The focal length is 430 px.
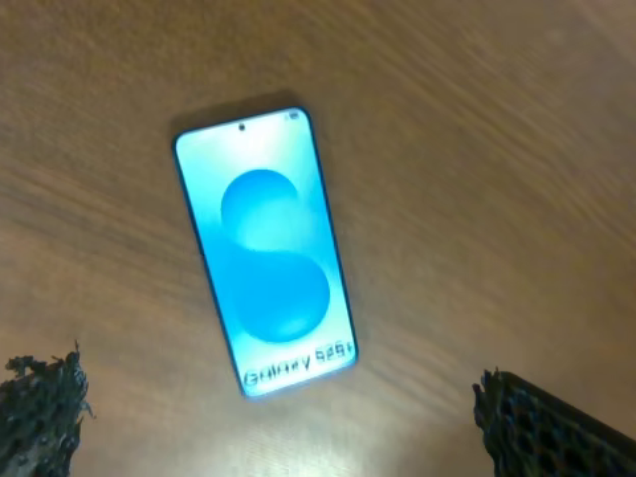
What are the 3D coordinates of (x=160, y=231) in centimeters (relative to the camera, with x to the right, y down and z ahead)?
(-8.6, -0.4, 23.1)

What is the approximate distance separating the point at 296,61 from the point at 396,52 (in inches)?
2.45

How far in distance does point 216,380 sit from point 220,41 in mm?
193

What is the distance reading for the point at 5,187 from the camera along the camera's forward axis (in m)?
0.204

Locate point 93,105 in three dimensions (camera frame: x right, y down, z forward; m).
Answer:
(-0.115, -0.068, 0.211)

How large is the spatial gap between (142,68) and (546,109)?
0.255 metres

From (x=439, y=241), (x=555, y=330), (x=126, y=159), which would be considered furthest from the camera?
(x=555, y=330)

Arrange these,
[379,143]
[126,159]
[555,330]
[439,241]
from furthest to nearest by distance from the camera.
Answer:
1. [555,330]
2. [439,241]
3. [379,143]
4. [126,159]

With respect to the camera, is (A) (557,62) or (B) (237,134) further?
(A) (557,62)

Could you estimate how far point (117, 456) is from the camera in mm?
243

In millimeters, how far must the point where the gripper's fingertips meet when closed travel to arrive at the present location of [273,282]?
154

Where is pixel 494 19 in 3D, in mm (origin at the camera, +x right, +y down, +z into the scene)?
(109, -136, 273)

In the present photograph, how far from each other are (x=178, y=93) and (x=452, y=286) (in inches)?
8.29

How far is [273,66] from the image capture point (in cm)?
23.6

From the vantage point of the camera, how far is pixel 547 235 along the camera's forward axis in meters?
0.314

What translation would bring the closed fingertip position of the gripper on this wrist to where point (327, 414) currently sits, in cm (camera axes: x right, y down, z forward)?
(1.3, 8.1, 18.8)

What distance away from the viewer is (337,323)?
26.4cm

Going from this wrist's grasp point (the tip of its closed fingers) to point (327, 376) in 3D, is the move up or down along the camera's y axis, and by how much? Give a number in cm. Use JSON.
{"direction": "down", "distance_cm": 5.5}

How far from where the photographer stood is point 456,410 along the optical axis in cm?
31.4

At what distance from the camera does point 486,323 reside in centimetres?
31.0

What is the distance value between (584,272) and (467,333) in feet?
0.344

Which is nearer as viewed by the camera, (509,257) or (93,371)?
(93,371)

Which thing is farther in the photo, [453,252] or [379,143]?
[453,252]

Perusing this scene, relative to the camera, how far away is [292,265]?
0.249 m

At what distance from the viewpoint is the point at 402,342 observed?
0.291 m

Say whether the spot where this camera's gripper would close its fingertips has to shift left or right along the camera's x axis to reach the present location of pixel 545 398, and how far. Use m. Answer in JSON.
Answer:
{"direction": "right", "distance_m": 0.050}

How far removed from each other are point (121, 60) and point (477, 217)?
9.23 inches
